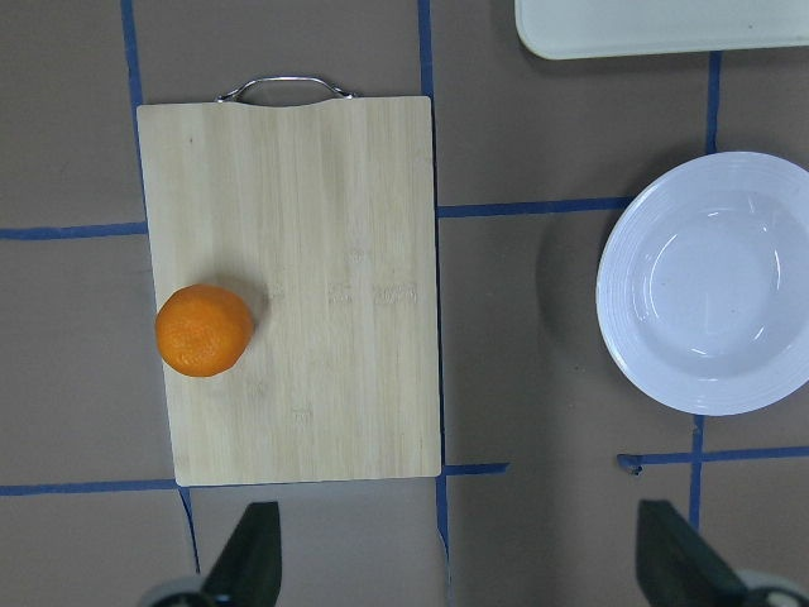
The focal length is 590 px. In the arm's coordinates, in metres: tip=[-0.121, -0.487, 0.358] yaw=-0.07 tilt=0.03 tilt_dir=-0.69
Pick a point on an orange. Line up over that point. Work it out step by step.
Orange: pixel (204, 325)
Going straight down, the gripper lands at: (416, 319)
Offset right in the image ≈ -0.161 m
Offset up in the image ≈ 0.011 m
Image right, in the arm's axes = (cos(yaw), sin(yaw)) = (cos(-0.07), sin(-0.07)) = (0.998, -0.070)
Image up, in the arm's axes = (-sin(yaw), cos(yaw)) = (0.070, 0.998)
Move = offset right × image right + offset up × image up = -0.161 × (0.998, -0.070) + 0.011 × (0.070, 0.998) = (-0.160, 0.022) m
Target = tip + move = (-0.121, -0.487) + (-0.160, 0.022) = (-0.281, -0.465) m
Length of the move = √((-0.160)² + 0.022²) = 0.162 m
Already lined up (within 0.02 m)? 0.162 ≥ 0.02, so no
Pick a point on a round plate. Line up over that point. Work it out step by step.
Round plate: pixel (703, 285)
Going straight down, the gripper lands at: (416, 319)
Offset right in the image ≈ 0.256 m
Offset up in the image ≈ 0.023 m
Image right, in the arm's axes = (cos(yaw), sin(yaw)) = (cos(-0.07), sin(-0.07)) = (0.998, -0.070)
Image up, in the arm's axes = (-sin(yaw), cos(yaw)) = (0.070, 0.998)
Move = offset right × image right + offset up × image up = 0.256 × (0.998, -0.070) + 0.023 × (0.070, 0.998) = (0.257, 0.005) m
Target = tip + move = (-0.121, -0.487) + (0.257, 0.005) = (0.136, -0.482) m
Length of the move = √(0.257² + 0.005²) = 0.257 m
Already lined up (within 0.02 m)? 0.257 ≥ 0.02, so no
